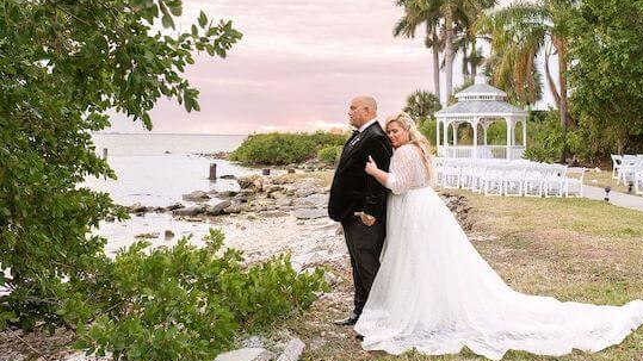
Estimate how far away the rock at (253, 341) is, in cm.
601.6
